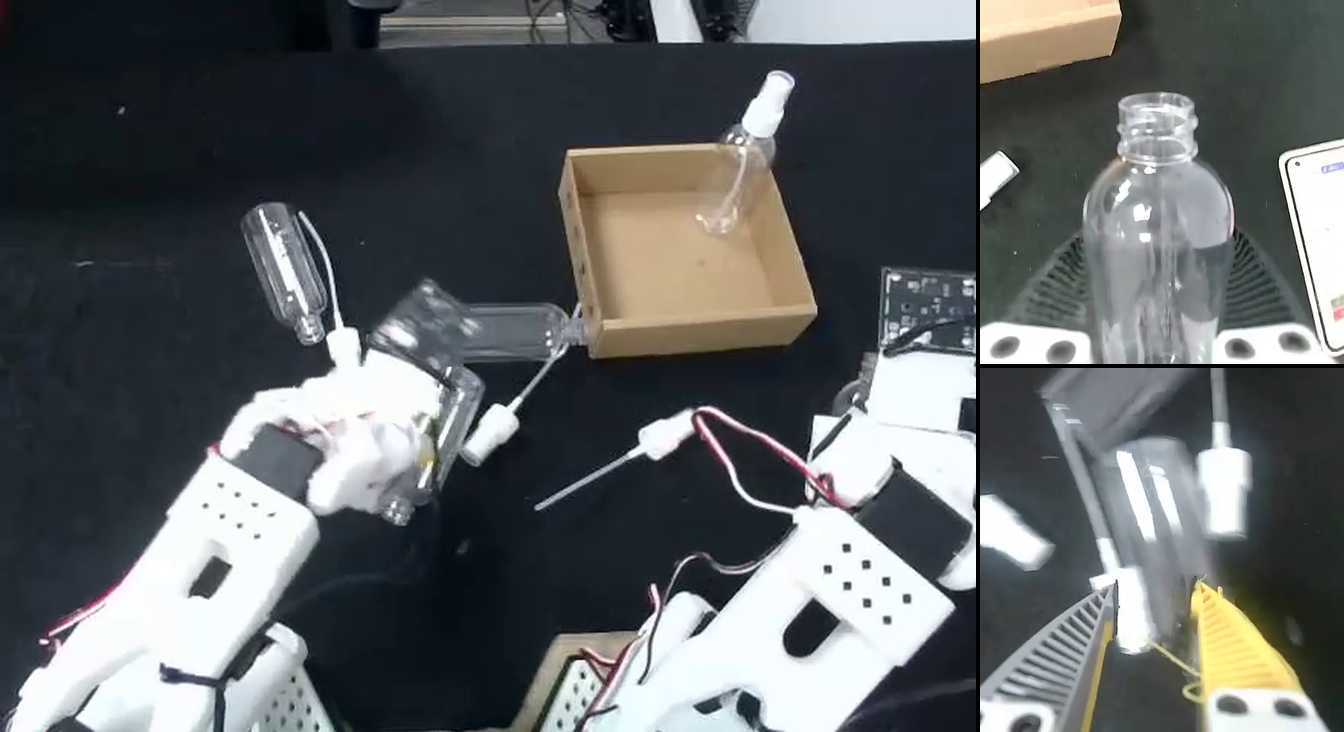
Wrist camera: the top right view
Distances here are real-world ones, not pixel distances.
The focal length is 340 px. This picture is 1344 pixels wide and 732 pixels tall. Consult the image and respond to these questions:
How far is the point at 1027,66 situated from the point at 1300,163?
8.36 inches

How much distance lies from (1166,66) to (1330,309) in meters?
0.230

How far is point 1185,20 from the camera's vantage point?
26.7 cm

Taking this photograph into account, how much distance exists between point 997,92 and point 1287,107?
0.214 m

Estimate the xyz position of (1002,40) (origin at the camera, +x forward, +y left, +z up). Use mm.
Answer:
(181, 81, 72)

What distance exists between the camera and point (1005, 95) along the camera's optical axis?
23.4 centimetres

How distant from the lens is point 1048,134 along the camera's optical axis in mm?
235

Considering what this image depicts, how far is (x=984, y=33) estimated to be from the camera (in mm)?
171

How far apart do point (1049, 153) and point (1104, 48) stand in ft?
0.268

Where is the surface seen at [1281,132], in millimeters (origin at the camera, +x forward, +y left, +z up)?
(272, -97, 40)

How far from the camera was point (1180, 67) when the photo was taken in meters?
0.262

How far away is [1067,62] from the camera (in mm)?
244

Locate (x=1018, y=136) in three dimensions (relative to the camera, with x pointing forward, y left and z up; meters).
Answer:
(0.231, 0.093, 0.030)

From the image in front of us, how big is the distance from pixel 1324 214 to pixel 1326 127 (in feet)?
0.243

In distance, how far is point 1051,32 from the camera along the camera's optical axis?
19.6 cm

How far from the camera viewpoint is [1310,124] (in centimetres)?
27.8

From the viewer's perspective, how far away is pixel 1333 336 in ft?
0.863

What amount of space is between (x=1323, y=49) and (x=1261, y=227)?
0.166 meters
